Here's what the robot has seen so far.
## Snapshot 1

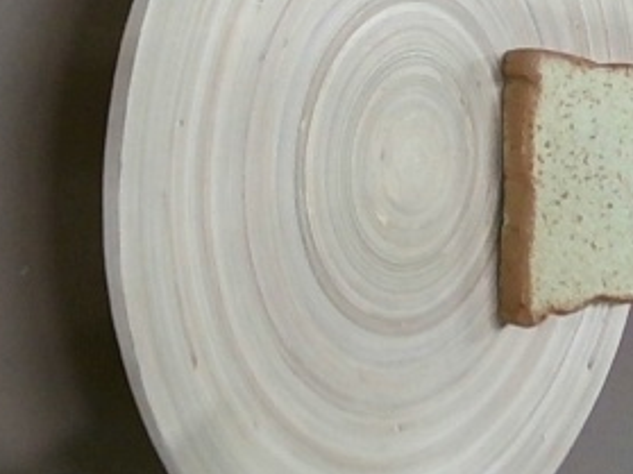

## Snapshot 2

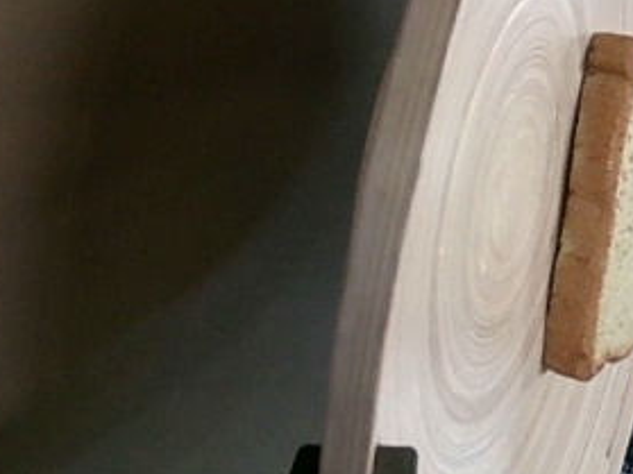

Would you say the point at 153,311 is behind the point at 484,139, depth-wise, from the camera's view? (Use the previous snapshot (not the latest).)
no

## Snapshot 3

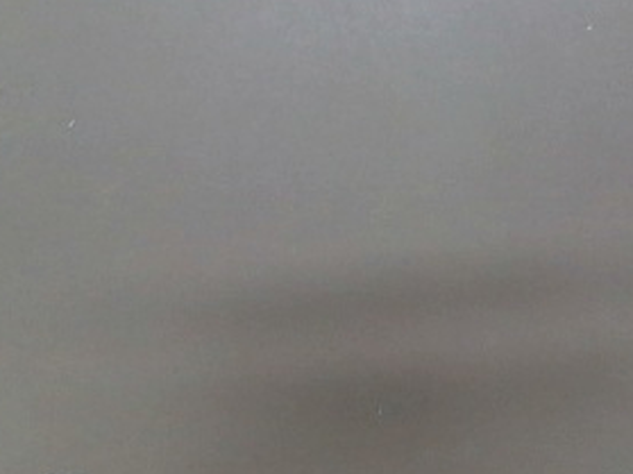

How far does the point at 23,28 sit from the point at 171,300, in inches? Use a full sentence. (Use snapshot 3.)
A straight line from the point at 171,300 to the point at 23,28 would be 7.9 in long.

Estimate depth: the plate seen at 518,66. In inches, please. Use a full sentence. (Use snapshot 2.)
The plate seen at 518,66 is at a depth of 8.5 in.

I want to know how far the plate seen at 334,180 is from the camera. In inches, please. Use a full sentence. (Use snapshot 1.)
Along the camera's viewing axis, the plate seen at 334,180 is 11.8 in out.

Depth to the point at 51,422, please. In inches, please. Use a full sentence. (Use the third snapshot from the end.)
Looking through the camera, the point at 51,422 is about 9.6 in away.

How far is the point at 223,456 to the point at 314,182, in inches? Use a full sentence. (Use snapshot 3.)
Taking depth into account, the point at 223,456 and the point at 314,182 are 7.7 in apart.

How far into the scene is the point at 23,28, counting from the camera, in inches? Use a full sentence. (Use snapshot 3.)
The point at 23,28 appears at a camera distance of 22.8 in.

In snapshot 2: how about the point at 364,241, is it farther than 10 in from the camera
no

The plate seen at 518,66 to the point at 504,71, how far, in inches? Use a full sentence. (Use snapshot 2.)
Taking depth into account, the plate seen at 518,66 and the point at 504,71 are 0.4 in apart.

